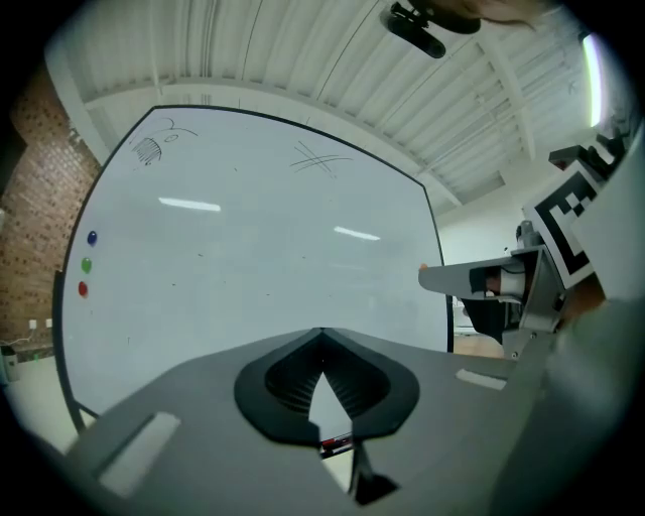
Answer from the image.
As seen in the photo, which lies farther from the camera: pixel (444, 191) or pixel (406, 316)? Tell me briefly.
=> I think pixel (444, 191).
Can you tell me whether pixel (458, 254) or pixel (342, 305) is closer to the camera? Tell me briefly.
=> Pixel (342, 305), it seems.
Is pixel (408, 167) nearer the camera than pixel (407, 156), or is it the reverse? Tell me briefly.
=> Pixel (407, 156) is closer.
